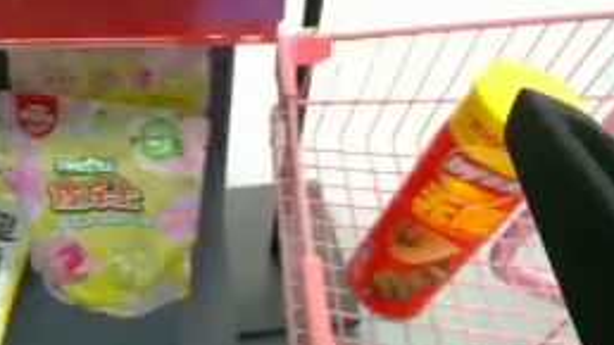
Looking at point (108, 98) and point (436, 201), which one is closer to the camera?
point (436, 201)

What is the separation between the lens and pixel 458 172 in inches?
20.42

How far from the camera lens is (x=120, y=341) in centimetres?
67.5

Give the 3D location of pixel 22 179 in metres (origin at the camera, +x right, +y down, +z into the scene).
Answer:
(-0.231, 0.007, 0.604)

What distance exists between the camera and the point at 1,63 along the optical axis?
0.75 meters

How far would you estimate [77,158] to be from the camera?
1.953ft

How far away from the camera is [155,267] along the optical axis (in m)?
0.66

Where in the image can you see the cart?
(574, 20)

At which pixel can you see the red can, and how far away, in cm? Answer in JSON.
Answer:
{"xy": [448, 203], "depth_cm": 53.4}

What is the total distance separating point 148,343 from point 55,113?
8.86 inches

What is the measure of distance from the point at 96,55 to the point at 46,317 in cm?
24.0

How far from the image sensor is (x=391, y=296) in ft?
1.98

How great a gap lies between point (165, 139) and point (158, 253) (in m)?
0.11

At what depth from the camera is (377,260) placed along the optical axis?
0.60 meters

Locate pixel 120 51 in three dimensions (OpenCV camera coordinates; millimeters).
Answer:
(-158, -103, 640)

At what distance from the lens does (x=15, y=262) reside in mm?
680
